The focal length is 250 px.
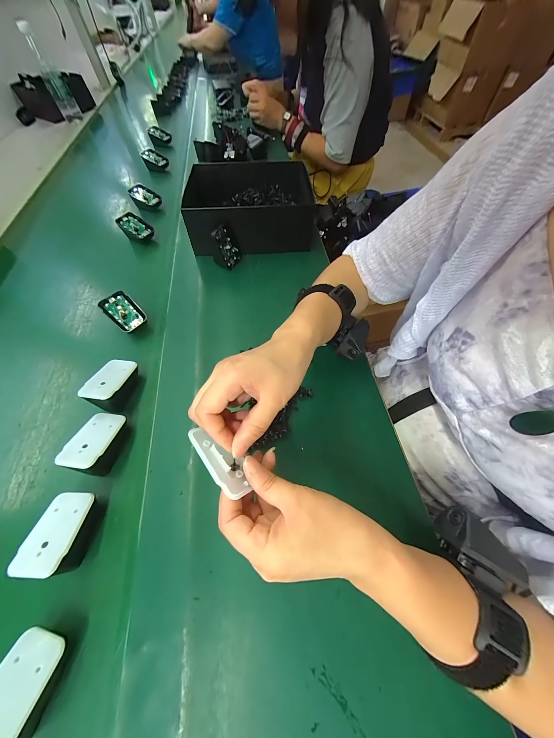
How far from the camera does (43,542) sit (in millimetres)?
229

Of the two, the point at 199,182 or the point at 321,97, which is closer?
the point at 199,182

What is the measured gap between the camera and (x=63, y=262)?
1.189 m

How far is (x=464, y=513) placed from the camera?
0.660 ft

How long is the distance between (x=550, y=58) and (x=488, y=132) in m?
2.286

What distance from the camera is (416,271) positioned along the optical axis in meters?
0.266

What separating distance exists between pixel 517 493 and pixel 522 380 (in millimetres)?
95

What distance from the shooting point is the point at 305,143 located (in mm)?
760

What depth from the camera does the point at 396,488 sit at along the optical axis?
0.265 m

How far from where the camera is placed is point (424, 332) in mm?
271

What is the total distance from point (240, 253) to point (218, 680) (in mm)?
558

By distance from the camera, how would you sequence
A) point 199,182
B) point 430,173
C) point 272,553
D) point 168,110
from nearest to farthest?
point 272,553
point 199,182
point 168,110
point 430,173

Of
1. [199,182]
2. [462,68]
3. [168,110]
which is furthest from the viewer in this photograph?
[462,68]

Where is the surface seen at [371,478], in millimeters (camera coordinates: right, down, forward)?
(104, 121, 277)

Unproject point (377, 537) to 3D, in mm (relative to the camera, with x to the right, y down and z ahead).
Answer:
(68, 114, 170)

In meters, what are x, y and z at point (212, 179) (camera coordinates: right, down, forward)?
(-0.135, -0.398, 0.525)

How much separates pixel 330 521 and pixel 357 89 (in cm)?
92.6

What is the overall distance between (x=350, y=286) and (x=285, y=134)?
31.22 inches

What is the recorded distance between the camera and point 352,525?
170 millimetres

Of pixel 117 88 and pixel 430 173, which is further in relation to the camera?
pixel 430 173

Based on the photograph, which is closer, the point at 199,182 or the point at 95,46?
the point at 199,182

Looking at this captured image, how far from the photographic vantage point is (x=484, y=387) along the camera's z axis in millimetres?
199

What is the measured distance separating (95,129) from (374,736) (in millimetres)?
1476
